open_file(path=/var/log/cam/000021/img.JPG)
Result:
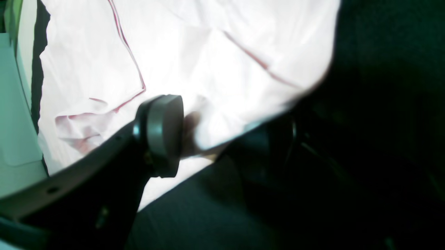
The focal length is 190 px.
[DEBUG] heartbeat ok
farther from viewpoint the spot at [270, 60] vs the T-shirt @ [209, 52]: The T-shirt @ [209, 52]
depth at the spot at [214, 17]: 12.2 cm
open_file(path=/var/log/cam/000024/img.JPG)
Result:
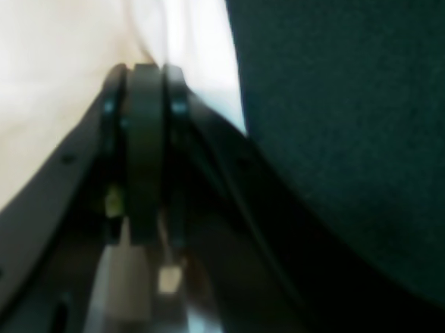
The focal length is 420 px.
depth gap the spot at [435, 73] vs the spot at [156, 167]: 3.1 cm
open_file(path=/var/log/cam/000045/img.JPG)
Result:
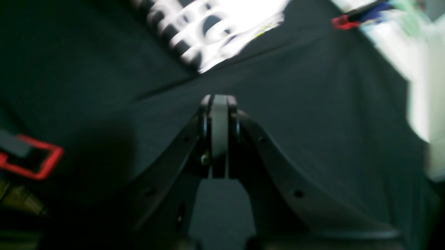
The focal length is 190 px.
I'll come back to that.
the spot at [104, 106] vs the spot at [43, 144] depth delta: 3.3 cm
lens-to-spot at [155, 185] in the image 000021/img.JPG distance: 20.3 cm
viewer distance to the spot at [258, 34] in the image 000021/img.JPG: 10.7 cm
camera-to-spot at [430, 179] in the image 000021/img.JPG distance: 7.7 cm
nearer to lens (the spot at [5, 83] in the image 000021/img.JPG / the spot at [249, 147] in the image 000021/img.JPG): The spot at [249, 147] in the image 000021/img.JPG
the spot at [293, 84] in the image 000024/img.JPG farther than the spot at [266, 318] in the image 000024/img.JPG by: 5.4 cm
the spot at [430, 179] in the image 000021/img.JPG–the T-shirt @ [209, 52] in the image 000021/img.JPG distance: 12.9 cm
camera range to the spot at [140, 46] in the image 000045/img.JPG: 24.6 cm
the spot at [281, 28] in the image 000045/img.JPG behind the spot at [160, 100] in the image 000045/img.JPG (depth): 16.5 cm
